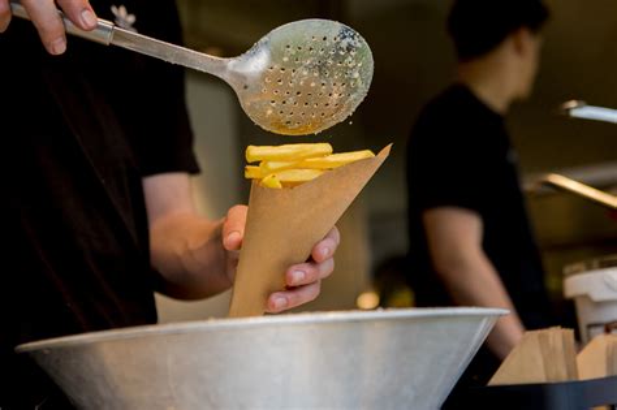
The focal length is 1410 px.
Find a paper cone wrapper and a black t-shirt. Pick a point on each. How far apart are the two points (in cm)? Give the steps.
Paper cone wrapper: at (292, 229), depth: about 128.5 cm
Black t-shirt: at (478, 186), depth: about 252.7 cm
Difference in the image plane: about 32.5 cm
Depth difference = 252.7 - 128.5 = 124.2 cm
Straight-line distance = sqrt(difference in the image plane^2 + depth difference^2) = sqrt(32.5^2 + 124.2^2) = 128.4 cm
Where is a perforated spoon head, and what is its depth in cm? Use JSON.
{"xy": [303, 77], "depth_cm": 139.7}
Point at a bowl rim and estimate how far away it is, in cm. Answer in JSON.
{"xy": [260, 323], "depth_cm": 109.2}
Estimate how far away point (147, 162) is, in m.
1.960
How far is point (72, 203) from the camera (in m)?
1.717
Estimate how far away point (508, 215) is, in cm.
256.8
